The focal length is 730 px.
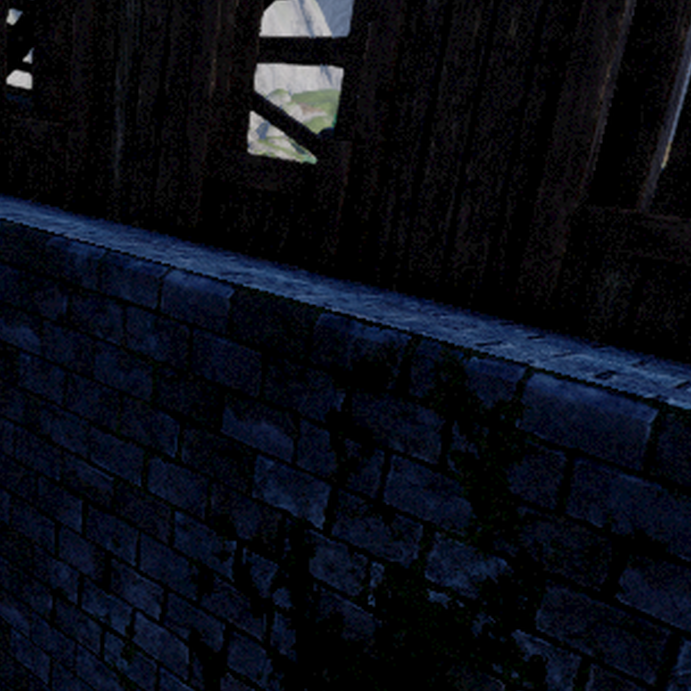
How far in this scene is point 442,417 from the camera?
2183 mm

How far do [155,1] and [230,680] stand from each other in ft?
11.4

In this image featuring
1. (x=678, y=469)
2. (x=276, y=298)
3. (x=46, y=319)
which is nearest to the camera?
(x=678, y=469)

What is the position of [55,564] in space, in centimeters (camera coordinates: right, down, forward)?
(-139, 107, 345)

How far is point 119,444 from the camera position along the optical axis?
3.09 m

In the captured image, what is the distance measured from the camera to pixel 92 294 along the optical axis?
3.12 metres

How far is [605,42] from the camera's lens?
2.77 meters

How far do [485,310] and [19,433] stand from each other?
7.48 feet

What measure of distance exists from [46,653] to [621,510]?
3.02 metres

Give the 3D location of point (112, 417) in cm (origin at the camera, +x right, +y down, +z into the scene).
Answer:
(-99, 32, 311)

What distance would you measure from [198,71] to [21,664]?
3.22 m

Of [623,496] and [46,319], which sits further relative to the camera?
[46,319]

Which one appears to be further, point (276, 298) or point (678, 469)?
point (276, 298)

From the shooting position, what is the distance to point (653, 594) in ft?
6.03

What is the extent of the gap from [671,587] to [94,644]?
2646 mm

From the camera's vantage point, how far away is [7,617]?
3.75 metres

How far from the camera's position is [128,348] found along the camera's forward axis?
3.01 metres

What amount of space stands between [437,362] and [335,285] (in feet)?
3.64

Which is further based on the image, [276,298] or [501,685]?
[276,298]

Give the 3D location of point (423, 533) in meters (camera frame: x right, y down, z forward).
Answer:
(0.25, 0.60, 2.24)

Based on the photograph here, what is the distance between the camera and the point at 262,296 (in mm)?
2617

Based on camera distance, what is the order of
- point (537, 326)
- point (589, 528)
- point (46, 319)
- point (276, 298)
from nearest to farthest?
point (589, 528), point (276, 298), point (537, 326), point (46, 319)

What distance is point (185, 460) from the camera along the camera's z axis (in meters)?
2.86
